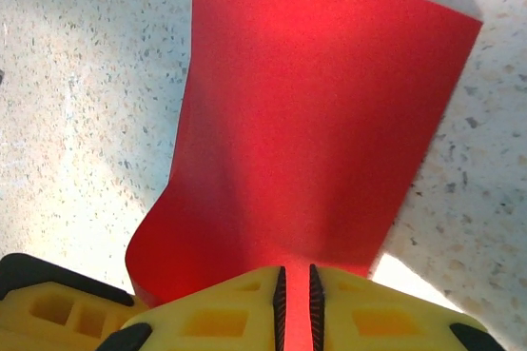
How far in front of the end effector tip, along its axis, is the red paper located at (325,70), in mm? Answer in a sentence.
The approach depth from the fingertips to the red paper located at (325,70) is about 36 mm.

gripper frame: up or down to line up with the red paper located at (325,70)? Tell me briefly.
It's up in the gripper's frame.

